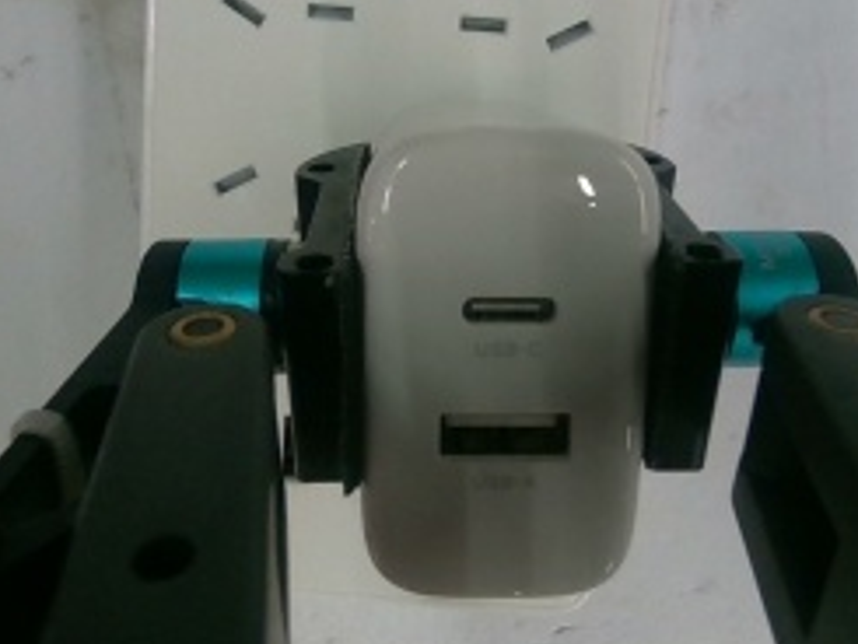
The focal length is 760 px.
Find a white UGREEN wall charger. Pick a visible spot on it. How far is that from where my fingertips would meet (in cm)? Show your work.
Where the fingertips would meet: pixel (475, 292), depth ≈ 11.2 cm
White UGREEN wall charger: pixel (506, 239), depth ≈ 8.7 cm
Ahead = object depth - fingertip depth = 8.7 - 11.2 = -2.5 cm
Right of the fingertips ≈ 0.2 cm
Down from the fingertips ≈ -0.7 cm
Straight-line distance = √(ahead² + right² + down²) = √((-2.5)² + 0.2² + (-0.7)²) = 2.6 cm
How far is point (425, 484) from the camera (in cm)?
9.4
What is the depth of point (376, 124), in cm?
12.6
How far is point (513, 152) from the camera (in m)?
0.086
